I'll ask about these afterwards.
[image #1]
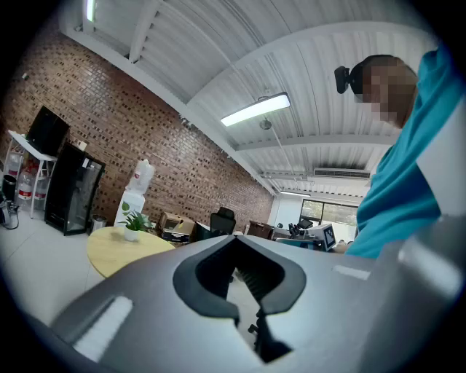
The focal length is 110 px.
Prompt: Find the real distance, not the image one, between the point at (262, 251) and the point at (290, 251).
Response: around 20 mm

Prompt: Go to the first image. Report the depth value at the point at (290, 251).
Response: around 66 mm

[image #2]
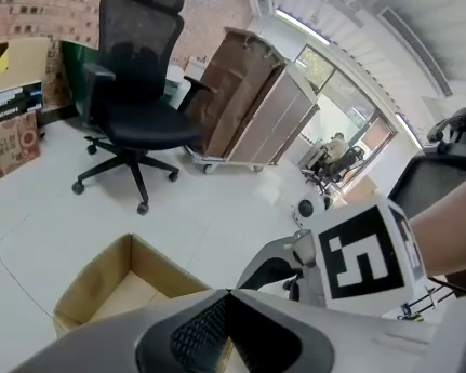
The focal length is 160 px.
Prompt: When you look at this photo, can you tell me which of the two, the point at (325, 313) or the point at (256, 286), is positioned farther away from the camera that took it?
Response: the point at (256, 286)

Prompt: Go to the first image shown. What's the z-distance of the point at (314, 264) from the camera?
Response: around 48 mm

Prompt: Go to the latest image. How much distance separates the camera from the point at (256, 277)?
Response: around 191 mm

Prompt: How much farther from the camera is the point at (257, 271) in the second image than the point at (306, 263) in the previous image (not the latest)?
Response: 140 mm

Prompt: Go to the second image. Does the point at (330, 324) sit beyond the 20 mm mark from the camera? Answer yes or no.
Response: yes

